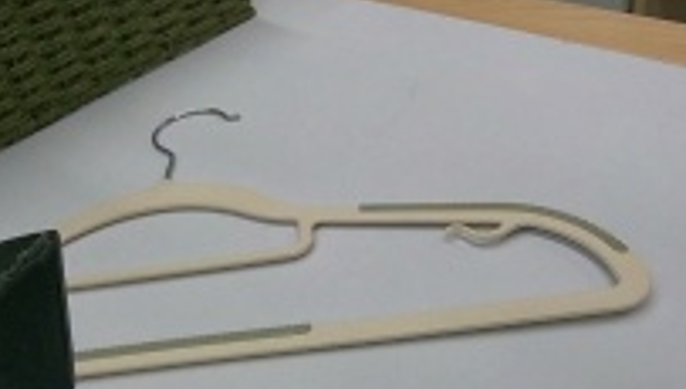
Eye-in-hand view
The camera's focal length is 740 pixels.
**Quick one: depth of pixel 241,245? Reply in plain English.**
Estimated at 34.4 cm.

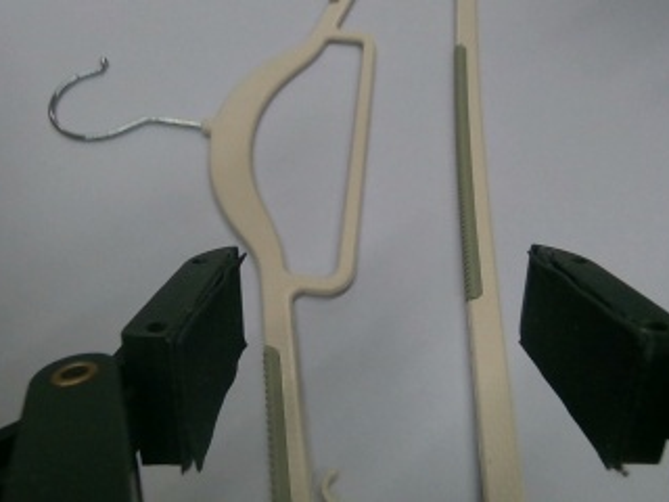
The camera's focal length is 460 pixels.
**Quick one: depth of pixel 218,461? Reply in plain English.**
Estimated at 14.4 cm.

